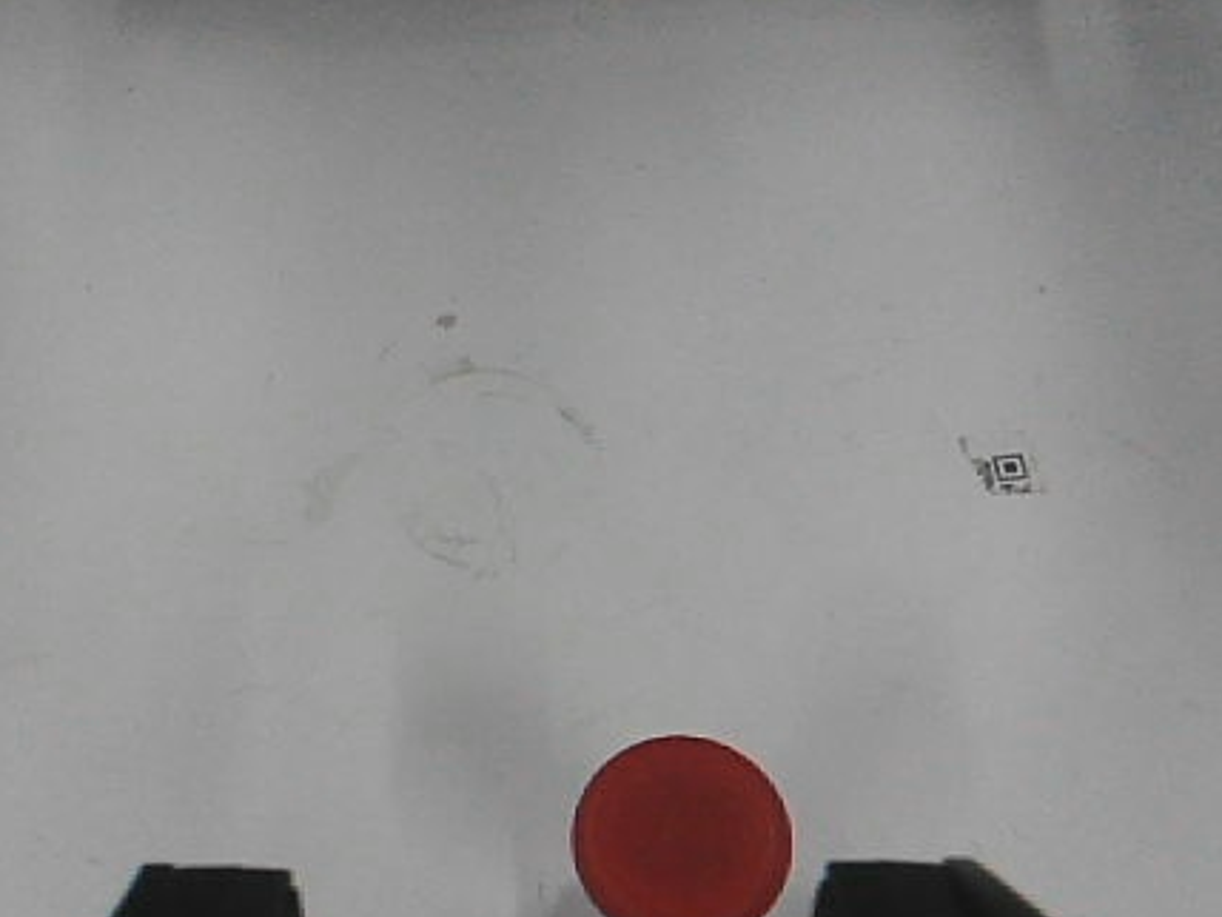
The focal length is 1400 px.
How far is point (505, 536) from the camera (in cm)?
35.6
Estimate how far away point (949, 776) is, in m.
0.324
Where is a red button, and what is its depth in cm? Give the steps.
Location: (679, 821)
Opposite edges: (573, 841), (790, 841)
Size in the image = 790 − 573 = 217 px
Real size ≈ 3.7 cm
Depth = focal length × real size ÷ size in the image = 1400 × 3.7 ÷ 217 = 23.9 cm
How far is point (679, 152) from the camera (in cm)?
41.5
